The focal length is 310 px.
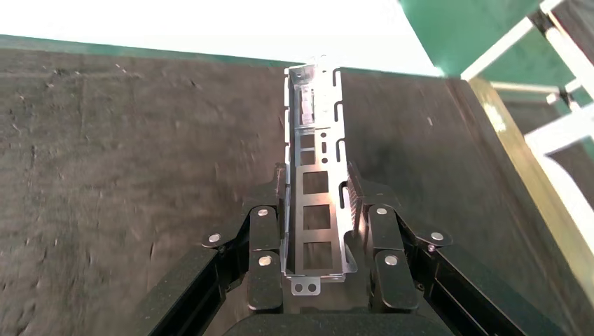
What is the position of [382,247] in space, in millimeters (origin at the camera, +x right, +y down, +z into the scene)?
(28, 25, 99)

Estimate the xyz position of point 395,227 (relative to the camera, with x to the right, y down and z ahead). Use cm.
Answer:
(3.5, 2.0, 11.0)

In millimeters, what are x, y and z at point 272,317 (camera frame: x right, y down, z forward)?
(-6, 34, 71)

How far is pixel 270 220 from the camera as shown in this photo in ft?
0.38

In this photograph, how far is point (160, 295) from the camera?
0.270 feet

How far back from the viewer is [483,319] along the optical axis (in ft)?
0.28

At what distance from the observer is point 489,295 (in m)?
0.08

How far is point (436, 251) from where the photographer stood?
0.328ft

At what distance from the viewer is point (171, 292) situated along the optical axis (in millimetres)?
83

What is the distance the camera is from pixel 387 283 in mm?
86

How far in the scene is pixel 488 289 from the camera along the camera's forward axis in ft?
0.28

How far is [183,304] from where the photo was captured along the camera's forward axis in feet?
0.27
